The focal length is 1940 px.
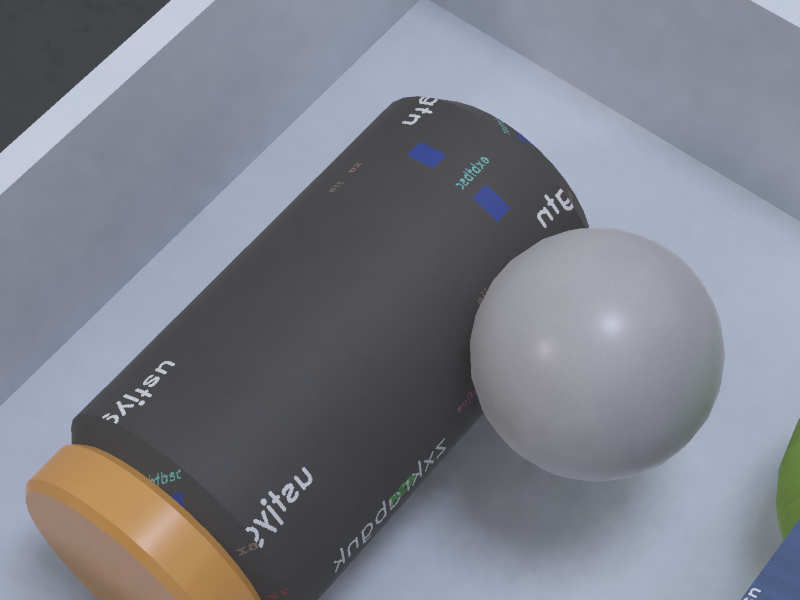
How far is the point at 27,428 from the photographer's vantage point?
1.642ft

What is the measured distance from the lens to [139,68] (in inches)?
18.52

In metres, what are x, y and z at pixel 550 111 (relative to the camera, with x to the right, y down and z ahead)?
(0.043, -0.053, 0.550)

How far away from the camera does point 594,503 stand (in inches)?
19.07

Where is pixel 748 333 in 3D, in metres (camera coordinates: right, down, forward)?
(0.092, 0.009, 0.509)

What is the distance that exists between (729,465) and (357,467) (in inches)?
4.29

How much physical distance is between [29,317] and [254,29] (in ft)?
0.310

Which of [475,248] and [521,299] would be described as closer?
[521,299]

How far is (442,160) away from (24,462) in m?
0.135

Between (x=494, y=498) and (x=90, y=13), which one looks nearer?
(x=494, y=498)

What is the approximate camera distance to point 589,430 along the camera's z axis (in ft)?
1.350

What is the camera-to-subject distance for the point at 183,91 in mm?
493

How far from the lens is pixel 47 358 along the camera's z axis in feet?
1.675

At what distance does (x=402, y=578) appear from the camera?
0.475 meters

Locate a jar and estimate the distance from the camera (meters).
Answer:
(305,372), 0.428 meters

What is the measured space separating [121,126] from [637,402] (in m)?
0.152

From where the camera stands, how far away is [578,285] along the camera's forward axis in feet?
1.351

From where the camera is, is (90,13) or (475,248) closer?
(475,248)
